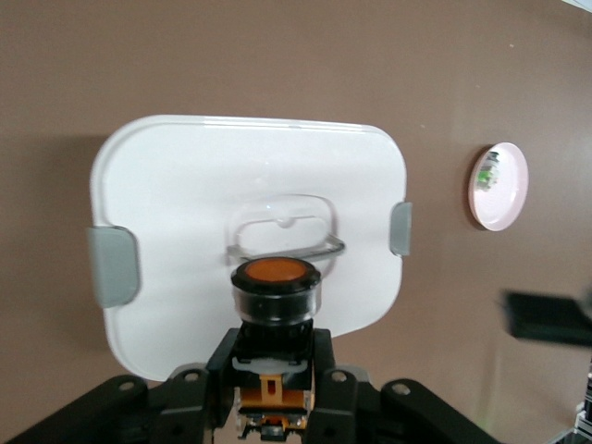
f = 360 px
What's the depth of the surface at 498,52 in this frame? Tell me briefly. Roughly 69.5cm from the viewpoint.
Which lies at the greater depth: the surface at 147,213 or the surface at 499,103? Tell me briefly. It's the surface at 499,103.
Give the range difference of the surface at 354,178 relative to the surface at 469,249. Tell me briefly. -36.0cm.
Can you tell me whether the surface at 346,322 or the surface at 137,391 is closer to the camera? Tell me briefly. Going with the surface at 137,391.
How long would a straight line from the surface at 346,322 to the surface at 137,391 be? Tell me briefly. Approximately 33.1cm.
